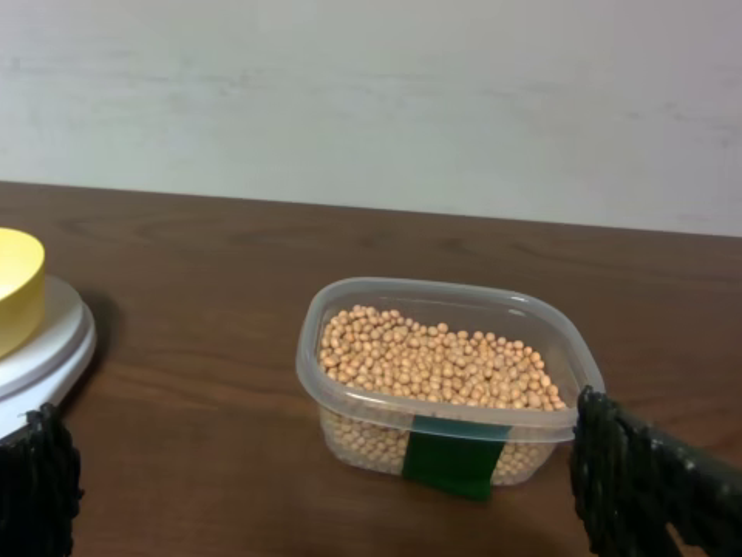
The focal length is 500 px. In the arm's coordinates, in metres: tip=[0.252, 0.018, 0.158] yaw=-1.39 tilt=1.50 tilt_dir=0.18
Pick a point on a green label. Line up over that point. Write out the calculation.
Green label: pixel (456, 454)
Going straight down, the gripper lands: below the image
Offset right in the image ≈ 0.078 m
Offset up in the image ≈ 0.116 m
Image right, in the arm's axes = (cos(yaw), sin(yaw)) = (cos(-1.39), sin(-1.39)) = (0.180, -0.984)
Image up, in the arm's axes = (-sin(yaw), cos(yaw)) = (0.984, 0.180)
Move = offset right * image right + offset up * image up = 0.078 * (0.180, -0.984) + 0.116 * (0.984, 0.180) = (0.128, -0.056) m
Target = tip + move = (0.252, 0.018) + (0.128, -0.056) = (0.380, -0.038) m
Length of the move = sqrt(0.128^2 + (-0.056)^2) = 0.140 m
Lined up before moving (within 0.02 m)? 0.140 >= 0.02, so no
